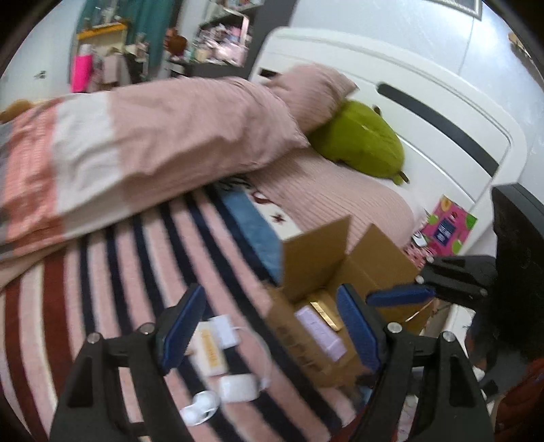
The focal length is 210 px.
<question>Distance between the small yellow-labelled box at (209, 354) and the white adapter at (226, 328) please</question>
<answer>5.1 centimetres</answer>
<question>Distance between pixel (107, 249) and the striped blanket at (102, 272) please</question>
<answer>5.7 centimetres</answer>
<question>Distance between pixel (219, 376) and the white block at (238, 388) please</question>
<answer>3.6 centimetres</answer>
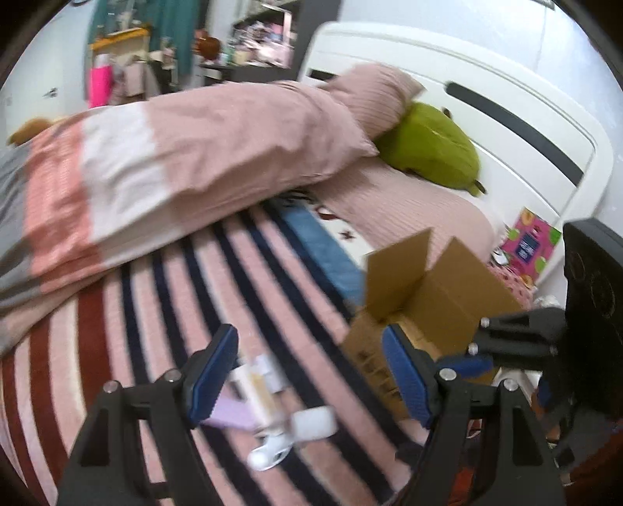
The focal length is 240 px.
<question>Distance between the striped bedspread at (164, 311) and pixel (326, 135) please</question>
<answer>45.2 centimetres</answer>
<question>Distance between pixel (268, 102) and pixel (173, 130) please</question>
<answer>20.3 centimetres</answer>
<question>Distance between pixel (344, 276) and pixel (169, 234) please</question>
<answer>33.2 centimetres</answer>
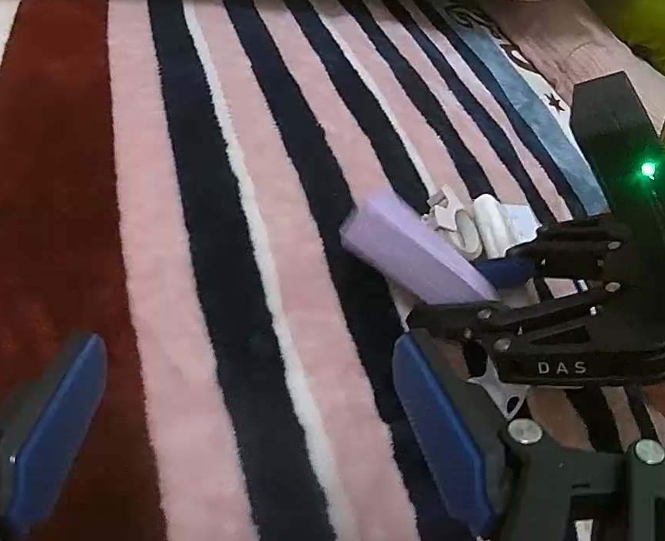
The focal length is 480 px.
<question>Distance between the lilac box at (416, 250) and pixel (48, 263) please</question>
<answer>16.8 centimetres</answer>
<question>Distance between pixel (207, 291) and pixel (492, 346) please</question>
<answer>12.8 centimetres</answer>
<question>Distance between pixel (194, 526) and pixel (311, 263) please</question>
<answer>13.9 centimetres</answer>
